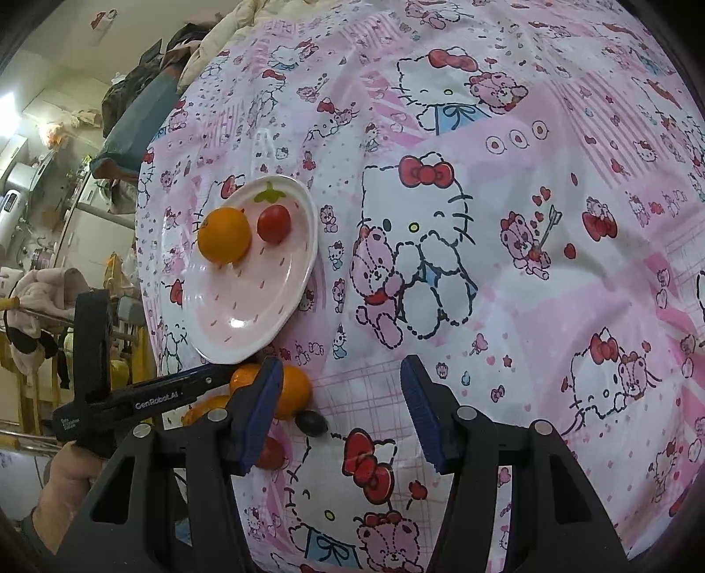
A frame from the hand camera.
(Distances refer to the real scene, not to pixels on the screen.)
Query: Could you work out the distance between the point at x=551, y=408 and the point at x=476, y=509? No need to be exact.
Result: around 4 inches
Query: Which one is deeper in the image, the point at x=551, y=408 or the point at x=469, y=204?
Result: the point at x=469, y=204
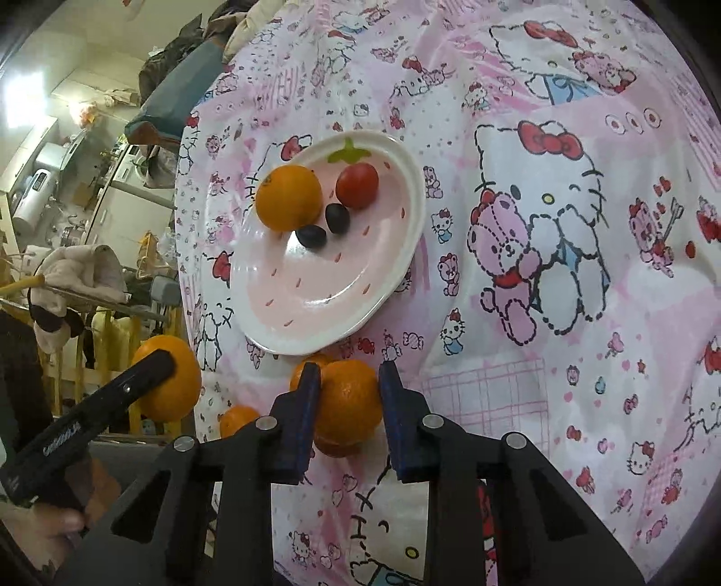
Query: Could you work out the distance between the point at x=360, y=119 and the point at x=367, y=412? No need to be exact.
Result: around 10 inches
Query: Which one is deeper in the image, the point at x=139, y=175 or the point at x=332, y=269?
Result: the point at x=139, y=175
